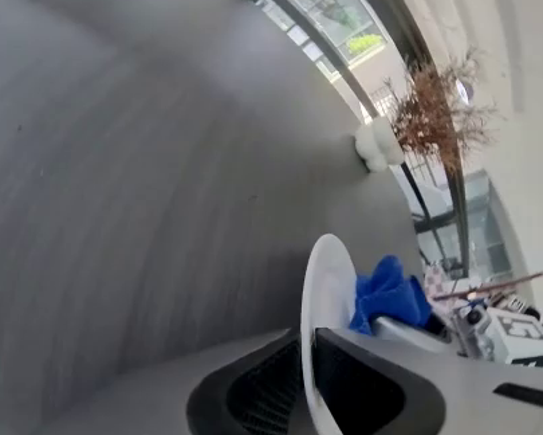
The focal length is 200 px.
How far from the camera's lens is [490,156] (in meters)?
2.69

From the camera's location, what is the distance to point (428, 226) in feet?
3.29

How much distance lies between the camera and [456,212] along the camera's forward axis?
0.88 metres

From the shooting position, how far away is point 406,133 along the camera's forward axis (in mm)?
298

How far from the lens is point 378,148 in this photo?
0.34 meters

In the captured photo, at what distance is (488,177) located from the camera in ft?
9.22

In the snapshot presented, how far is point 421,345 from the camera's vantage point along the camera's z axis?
0.13 meters

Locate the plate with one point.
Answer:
(330, 287)

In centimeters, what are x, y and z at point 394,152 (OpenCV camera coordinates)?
(22.6, -12.6, 32.8)

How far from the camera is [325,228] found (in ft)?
0.70
